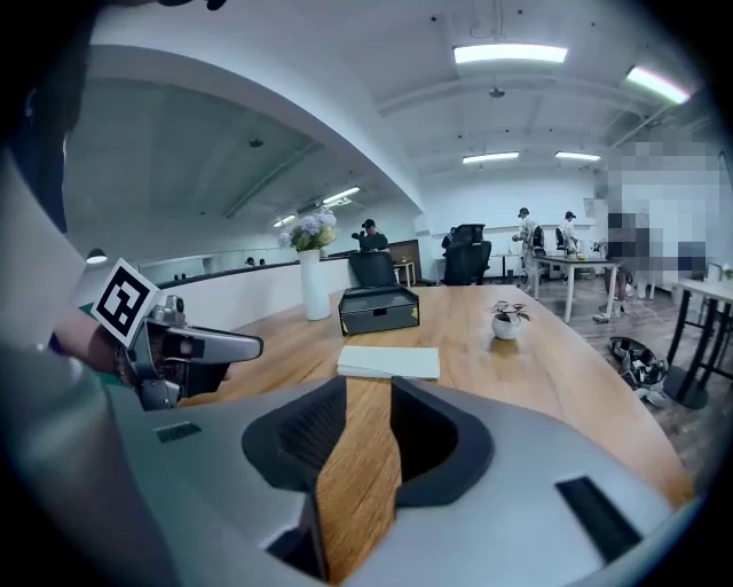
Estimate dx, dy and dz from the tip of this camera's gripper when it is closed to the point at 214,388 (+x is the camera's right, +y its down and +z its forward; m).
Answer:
(-0.158, 0.051, 0.033)

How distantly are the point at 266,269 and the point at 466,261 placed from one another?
1.628 m

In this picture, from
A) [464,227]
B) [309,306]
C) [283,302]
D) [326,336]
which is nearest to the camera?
[326,336]

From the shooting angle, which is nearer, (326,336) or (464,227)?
(326,336)

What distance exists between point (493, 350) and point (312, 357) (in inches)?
14.26

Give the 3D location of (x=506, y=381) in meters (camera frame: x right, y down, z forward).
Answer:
(0.205, 0.128, 0.193)

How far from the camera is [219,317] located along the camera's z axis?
532 millimetres

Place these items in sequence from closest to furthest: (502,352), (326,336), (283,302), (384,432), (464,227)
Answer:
(384,432), (502,352), (326,336), (283,302), (464,227)

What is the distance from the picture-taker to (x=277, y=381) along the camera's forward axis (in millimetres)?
265

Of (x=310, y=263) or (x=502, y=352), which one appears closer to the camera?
(x=502, y=352)

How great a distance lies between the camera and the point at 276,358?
346 mm

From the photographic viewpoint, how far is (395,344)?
363mm

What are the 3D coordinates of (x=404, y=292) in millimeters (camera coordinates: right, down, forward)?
(131, 0, 561)

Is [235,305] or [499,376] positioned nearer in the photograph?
[499,376]

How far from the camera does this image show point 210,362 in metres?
0.126

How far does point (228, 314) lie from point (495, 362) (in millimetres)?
815

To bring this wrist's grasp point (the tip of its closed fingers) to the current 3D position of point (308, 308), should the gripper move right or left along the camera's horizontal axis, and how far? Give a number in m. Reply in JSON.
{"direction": "left", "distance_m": 0.193}

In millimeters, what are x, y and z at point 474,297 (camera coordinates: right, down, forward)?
(442, 18, 629)

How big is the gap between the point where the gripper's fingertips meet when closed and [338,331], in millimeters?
374

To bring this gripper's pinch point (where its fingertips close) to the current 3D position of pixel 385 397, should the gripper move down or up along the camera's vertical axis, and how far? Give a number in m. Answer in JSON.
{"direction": "down", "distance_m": 0.091}

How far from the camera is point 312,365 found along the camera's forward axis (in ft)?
1.028

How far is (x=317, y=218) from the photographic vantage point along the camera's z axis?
488 millimetres

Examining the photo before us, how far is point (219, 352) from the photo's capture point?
0.434ft

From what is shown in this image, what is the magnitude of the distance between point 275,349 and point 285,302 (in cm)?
47.1

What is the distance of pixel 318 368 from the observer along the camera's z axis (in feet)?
0.991

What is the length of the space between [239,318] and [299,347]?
1.343 feet

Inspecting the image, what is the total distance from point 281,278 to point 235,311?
27.3cm
